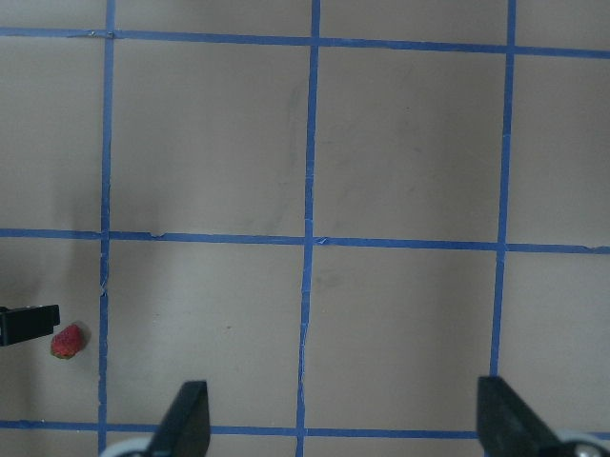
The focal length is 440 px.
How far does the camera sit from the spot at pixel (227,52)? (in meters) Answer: approximately 0.52 m
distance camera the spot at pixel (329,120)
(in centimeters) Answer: approximately 53 cm
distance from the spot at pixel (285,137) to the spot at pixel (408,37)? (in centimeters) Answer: approximately 19 cm
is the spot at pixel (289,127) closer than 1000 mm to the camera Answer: yes
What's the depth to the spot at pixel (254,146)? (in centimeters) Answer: approximately 53 cm
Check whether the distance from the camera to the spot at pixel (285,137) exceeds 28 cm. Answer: yes
